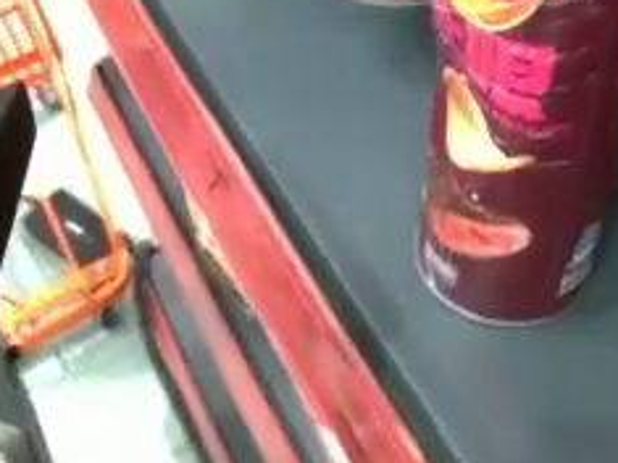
Could you estimate how far the spot at pixel (516, 424) is from the camera in centimetres? Return JSON.
=> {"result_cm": 29.9}
Of the spot at pixel (132, 285) and the spot at pixel (340, 53), which sits deeper in the scene? Return JSON.
=> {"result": "spot at pixel (132, 285)"}
I need to know which of the spot at pixel (387, 206) and the spot at pixel (587, 80) is farther from the camera. Return JSON.
=> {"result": "spot at pixel (387, 206)"}
From the viewpoint of this shot, is the spot at pixel (274, 146) under 50 centimeters away? Return JSON.
=> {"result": true}
Are the camera and the spot at pixel (298, 295) separated by more than 17 centimeters? Return JSON.
=> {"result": true}
